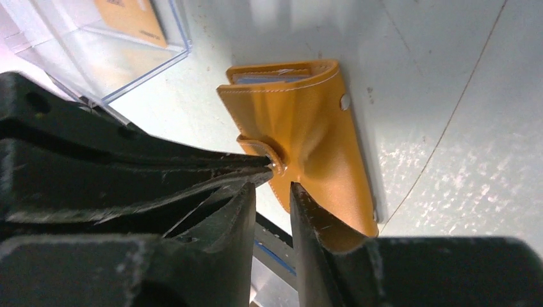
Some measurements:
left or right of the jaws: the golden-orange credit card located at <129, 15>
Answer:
left
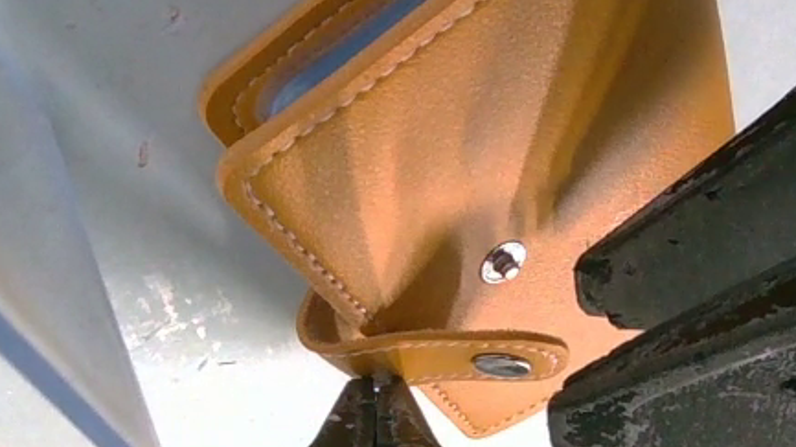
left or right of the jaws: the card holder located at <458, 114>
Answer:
right
